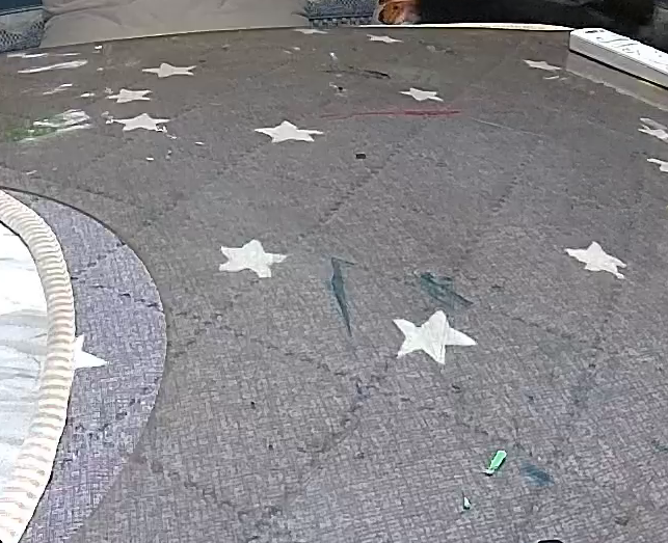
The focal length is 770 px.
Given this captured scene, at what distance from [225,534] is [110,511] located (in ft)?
0.088

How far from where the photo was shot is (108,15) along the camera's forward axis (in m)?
1.540

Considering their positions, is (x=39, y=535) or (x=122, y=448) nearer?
(x=39, y=535)

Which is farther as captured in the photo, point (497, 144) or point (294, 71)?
point (294, 71)

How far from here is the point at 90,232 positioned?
0.893 feet

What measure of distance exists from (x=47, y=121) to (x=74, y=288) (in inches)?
6.45

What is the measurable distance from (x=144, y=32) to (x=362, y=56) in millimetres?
1193

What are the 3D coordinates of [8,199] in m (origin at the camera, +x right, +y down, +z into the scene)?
(-0.130, -0.031, 0.293)

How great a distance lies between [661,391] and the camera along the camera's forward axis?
0.682 ft

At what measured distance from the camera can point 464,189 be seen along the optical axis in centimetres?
31.7

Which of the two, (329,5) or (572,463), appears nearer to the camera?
(572,463)

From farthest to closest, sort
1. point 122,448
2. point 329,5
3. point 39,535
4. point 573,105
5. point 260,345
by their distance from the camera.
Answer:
point 329,5
point 573,105
point 260,345
point 122,448
point 39,535

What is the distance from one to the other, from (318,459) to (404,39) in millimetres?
413

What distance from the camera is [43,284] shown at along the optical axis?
24.2 cm

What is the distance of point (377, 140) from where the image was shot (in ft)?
1.175

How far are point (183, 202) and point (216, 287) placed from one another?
0.204 ft

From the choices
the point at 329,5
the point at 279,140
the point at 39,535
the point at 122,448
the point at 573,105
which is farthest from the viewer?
the point at 329,5

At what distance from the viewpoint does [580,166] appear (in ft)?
1.153

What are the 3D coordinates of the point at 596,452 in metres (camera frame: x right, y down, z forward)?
(0.067, 0.044, 0.185)

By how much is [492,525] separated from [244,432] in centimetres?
6.4

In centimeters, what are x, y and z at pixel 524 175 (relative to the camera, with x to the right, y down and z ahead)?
(8.3, -4.3, 33.3)

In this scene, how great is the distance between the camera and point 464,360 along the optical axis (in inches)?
8.49

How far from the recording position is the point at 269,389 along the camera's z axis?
0.200 metres
